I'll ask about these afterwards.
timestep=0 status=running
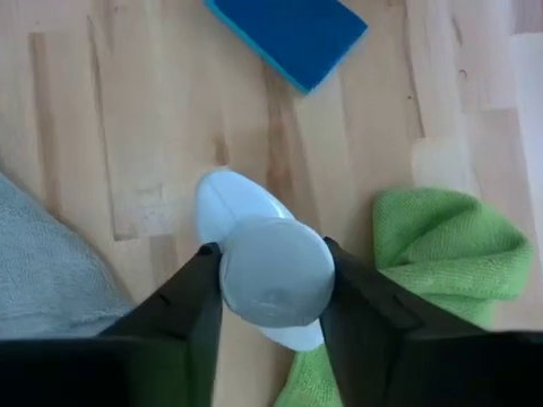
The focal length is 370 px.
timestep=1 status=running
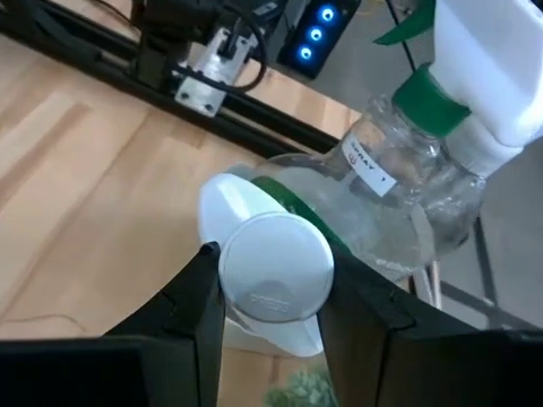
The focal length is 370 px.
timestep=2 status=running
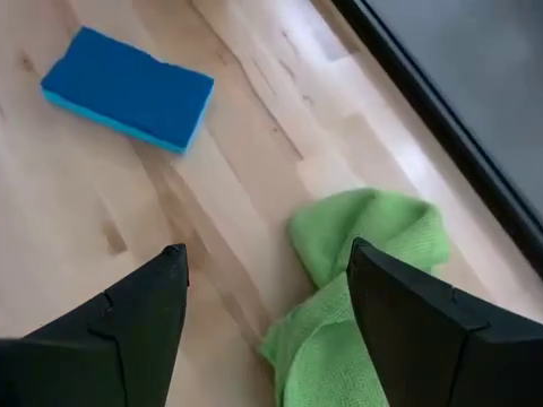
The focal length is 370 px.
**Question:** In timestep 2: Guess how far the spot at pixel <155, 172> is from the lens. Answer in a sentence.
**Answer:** From where the picture was taken, the spot at pixel <155, 172> is about 24.9cm away.

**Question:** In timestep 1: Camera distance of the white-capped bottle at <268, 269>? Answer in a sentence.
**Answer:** Along the camera's viewing axis, the white-capped bottle at <268, 269> is 8.7cm out.

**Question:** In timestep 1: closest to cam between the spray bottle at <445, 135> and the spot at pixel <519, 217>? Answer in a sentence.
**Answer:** Between the spray bottle at <445, 135> and the spot at pixel <519, 217>, the one that comes first in depth is the spray bottle at <445, 135>.

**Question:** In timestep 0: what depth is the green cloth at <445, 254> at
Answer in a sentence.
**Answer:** The z-distance from the camera to the green cloth at <445, 254> is 23.4cm.

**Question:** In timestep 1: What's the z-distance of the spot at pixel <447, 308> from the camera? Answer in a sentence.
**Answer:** The spot at pixel <447, 308> has a depth from the camera of 168.2cm.

